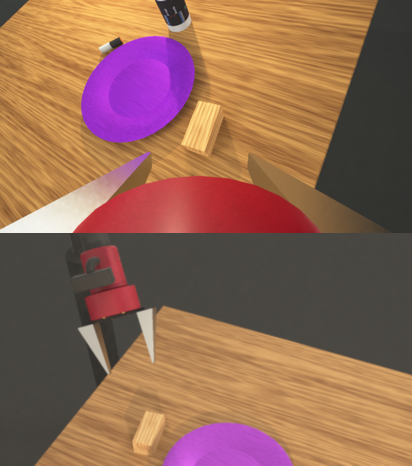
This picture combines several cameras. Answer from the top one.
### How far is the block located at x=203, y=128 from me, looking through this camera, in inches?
9.9 in

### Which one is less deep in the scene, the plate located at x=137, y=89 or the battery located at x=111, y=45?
the plate

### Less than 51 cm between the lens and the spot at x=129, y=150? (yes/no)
yes

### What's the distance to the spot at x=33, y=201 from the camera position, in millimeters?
304 mm

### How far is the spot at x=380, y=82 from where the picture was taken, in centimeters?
100.8 cm

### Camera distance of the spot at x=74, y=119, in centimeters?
35.6 cm

